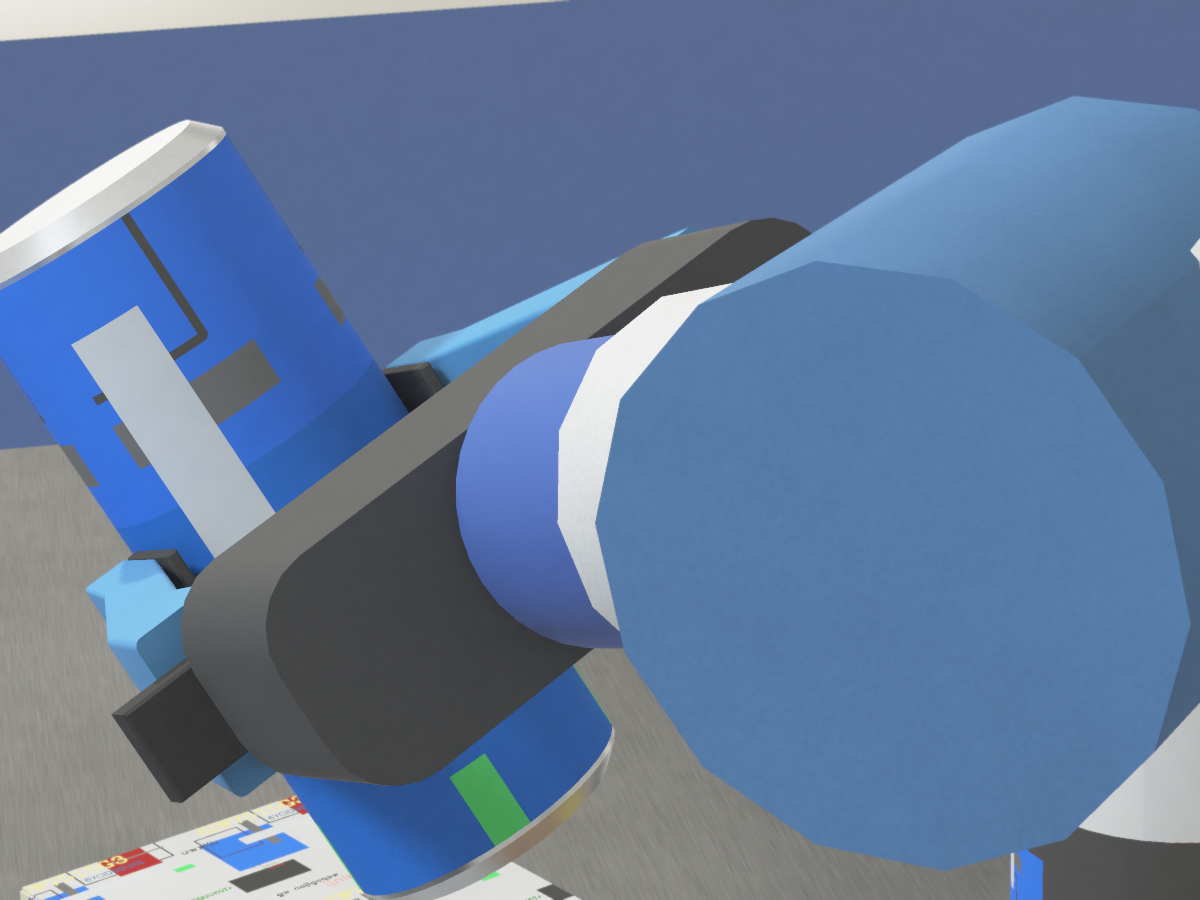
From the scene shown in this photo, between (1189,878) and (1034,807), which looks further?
(1189,878)

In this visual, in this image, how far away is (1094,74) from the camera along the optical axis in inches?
197.68

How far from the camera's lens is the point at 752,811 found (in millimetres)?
1402

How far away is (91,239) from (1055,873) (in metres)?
0.49

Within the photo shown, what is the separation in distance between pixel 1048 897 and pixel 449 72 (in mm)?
4154

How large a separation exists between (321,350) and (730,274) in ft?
0.34

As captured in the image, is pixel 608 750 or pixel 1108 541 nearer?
pixel 1108 541

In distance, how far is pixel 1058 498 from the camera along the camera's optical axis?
15.68 inches

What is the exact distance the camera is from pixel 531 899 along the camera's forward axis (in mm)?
1294

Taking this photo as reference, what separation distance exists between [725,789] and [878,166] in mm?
3248

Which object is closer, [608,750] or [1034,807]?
[1034,807]

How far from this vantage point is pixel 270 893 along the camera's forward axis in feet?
4.28

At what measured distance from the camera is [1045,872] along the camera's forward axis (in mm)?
1037

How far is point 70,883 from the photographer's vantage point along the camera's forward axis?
1.32 m

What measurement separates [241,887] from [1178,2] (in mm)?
4273

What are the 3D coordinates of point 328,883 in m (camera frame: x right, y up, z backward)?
(-0.094, -0.150, -1.310)

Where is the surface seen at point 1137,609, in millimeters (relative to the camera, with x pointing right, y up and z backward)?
(56, -17, -398)

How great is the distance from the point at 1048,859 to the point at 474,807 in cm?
41.9

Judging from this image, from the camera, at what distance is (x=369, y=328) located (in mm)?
4065

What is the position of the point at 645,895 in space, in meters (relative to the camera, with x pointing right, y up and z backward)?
(0.016, -0.157, -1.339)

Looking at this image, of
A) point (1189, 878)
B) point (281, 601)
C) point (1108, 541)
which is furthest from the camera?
point (1189, 878)

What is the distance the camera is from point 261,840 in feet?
4.41

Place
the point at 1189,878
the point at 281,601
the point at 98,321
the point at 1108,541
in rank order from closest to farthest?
the point at 1108,541, the point at 281,601, the point at 98,321, the point at 1189,878
